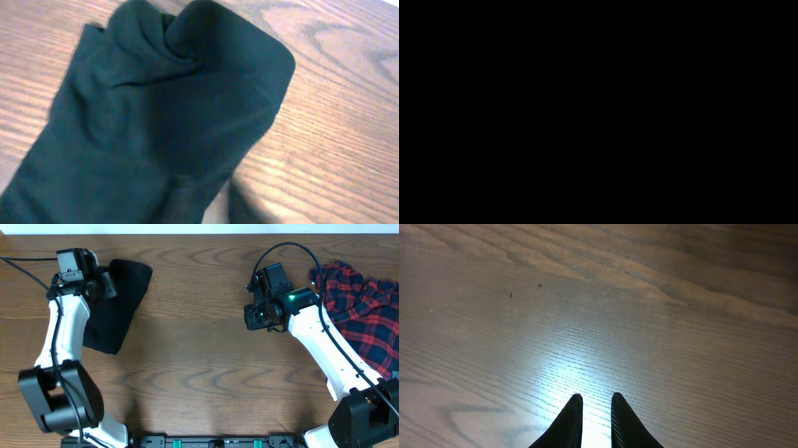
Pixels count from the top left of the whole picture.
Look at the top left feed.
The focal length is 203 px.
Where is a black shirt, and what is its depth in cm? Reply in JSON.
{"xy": [162, 125], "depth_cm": 21.8}
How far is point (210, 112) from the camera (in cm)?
22.9
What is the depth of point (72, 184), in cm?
19.3
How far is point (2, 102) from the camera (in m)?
0.201
